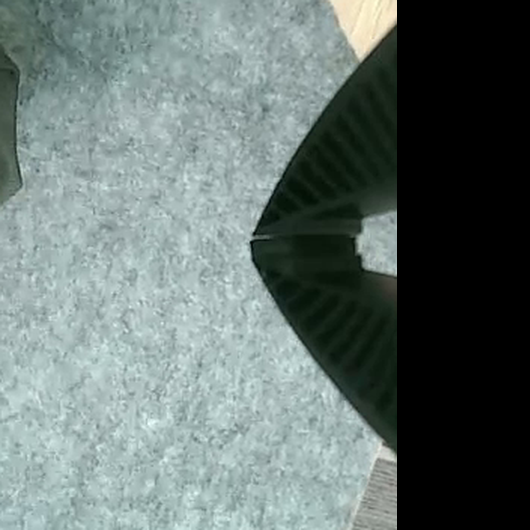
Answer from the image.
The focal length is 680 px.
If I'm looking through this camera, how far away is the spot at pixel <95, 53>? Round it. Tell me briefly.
Estimated at 19 centimeters.

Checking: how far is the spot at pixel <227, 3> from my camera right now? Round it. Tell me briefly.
Around 20 centimeters.

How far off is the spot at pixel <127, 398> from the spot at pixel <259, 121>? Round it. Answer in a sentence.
The distance is about 10 centimeters.

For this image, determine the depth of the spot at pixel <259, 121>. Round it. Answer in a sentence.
The depth is 21 centimeters.

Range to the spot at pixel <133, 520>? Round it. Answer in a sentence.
The spot at pixel <133, 520> sits about 22 centimeters away.

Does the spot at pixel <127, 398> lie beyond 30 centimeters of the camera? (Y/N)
N

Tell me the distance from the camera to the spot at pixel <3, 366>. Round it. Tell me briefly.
20 centimeters.

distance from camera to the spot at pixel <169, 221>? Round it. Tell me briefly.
Close to 21 centimeters.

